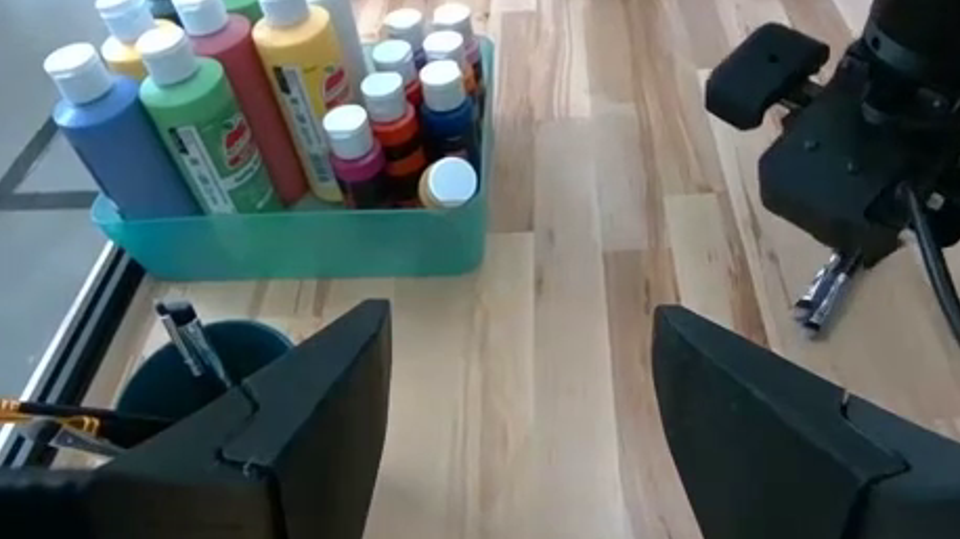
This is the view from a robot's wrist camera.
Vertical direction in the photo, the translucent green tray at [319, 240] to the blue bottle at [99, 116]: up.
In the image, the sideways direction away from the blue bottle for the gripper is right.
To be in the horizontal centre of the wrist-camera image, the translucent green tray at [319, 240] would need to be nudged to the right.
